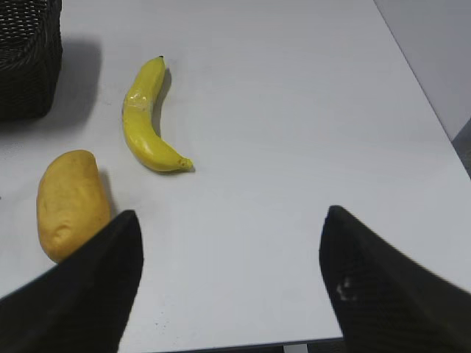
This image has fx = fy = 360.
Q: Distance, please: fingertips to the basket located at (x=28, y=56). Report lengths in inches.
A: Around 13.6 inches
Q: Along the tool's pointing axis, how far past the tip is the banana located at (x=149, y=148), in inches?
A: Around 10.0 inches
Q: left or right for the banana
A: Left
